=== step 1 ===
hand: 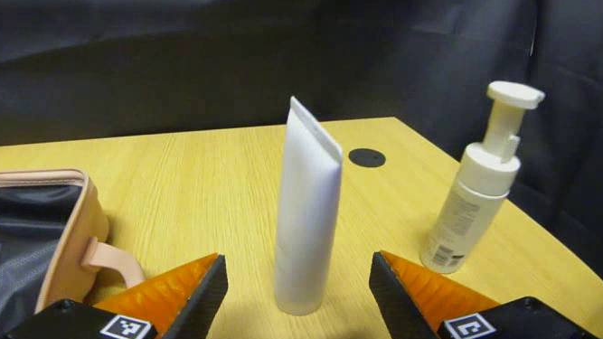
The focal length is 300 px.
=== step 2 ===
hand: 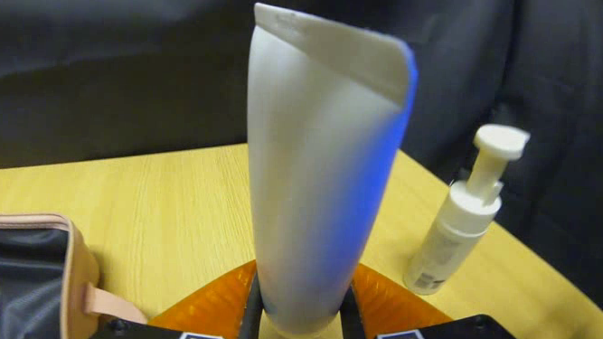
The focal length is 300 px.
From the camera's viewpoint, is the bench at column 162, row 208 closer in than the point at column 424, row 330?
No
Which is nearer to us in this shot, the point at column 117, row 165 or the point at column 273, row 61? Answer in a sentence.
Comparing how far the point at column 117, row 165 and the point at column 273, row 61 are from the camera, the nearer is the point at column 273, row 61.
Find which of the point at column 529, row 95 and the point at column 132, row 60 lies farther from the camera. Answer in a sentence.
Comparing the point at column 529, row 95 with the point at column 132, row 60, the object at greater depth is the point at column 529, row 95.
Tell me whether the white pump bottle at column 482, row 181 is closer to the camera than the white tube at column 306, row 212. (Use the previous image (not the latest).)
No
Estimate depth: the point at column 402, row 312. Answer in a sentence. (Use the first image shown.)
Looking through the camera, the point at column 402, row 312 is about 3.7 in away.
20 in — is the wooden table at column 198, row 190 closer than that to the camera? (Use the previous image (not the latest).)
Yes
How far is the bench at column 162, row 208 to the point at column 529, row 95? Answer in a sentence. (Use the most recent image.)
As the crow flies, the bench at column 162, row 208 to the point at column 529, row 95 is 28.4 in.
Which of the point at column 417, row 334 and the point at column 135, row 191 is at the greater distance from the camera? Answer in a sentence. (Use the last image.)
Between the point at column 135, row 191 and the point at column 417, row 334, the one that lies farther from the camera is the point at column 135, row 191.
